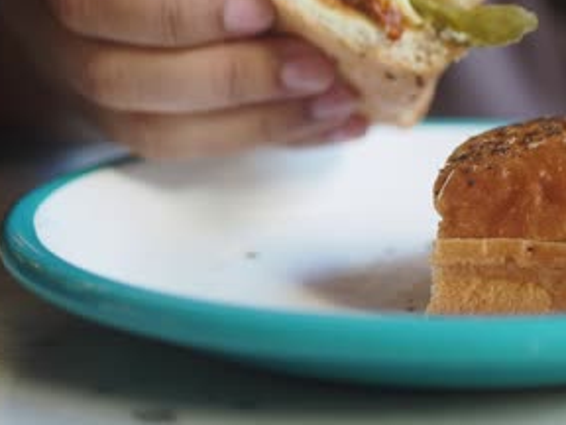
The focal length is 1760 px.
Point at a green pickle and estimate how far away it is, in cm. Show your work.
Position in the image: (478, 22)
Opposite edges: (413, 6), (537, 28)
Size in pixels = √((537 - 413)² + (28 - 6)²) = 126 px
Physical size ≈ 3.5 cm
Depth = focal length · physical size / size in pixels = 1760 · 3.5 / 126 = 48.9 cm
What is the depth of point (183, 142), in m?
0.540
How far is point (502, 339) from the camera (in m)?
0.351
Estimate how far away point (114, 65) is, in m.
0.519
